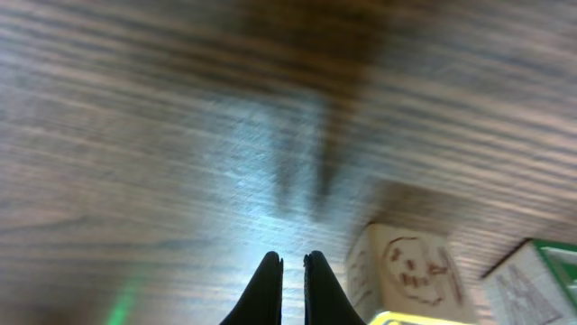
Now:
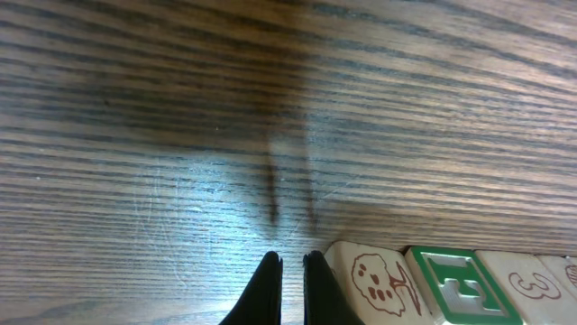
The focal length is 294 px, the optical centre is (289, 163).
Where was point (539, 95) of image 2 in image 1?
out of view
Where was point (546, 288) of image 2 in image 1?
out of view
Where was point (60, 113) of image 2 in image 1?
[266, 29]
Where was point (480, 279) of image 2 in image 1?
out of view
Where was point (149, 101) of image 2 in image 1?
[367, 26]
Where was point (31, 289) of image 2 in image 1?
[159, 218]
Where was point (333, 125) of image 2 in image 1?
[560, 81]
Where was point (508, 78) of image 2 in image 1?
out of view
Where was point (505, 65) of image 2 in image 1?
out of view
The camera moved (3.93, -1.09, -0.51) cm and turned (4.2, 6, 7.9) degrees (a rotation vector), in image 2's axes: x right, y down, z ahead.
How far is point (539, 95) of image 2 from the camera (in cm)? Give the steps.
In image 1: out of view, so can't triangulate
Estimated depth ≈ 7.7 cm
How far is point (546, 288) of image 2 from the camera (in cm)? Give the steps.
In image 1: out of view, so can't triangulate
Estimated depth ≈ 10.8 cm
